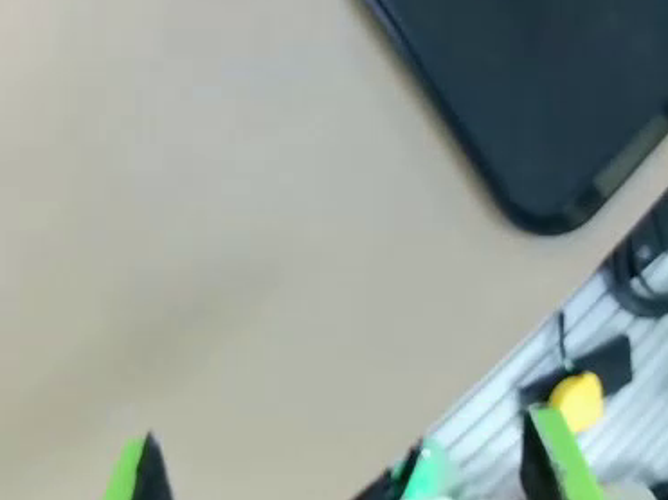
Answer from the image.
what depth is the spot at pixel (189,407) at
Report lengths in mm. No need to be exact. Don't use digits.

Three hundred seventy-eight millimetres.

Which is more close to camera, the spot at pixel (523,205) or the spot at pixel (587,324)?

The spot at pixel (523,205).

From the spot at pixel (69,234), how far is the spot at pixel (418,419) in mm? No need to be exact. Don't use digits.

Two hundred fifty-six millimetres.

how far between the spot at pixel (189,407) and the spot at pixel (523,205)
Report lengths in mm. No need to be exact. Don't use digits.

Two hundred fifty-one millimetres.

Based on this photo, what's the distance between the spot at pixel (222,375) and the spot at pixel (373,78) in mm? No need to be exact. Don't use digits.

One hundred ninety-seven millimetres.

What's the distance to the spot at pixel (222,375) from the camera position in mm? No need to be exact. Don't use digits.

Three hundred eighty-two millimetres.

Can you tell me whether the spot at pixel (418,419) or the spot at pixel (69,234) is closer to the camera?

The spot at pixel (69,234).

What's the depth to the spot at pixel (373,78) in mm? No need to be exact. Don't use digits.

Three hundred seventy-nine millimetres.

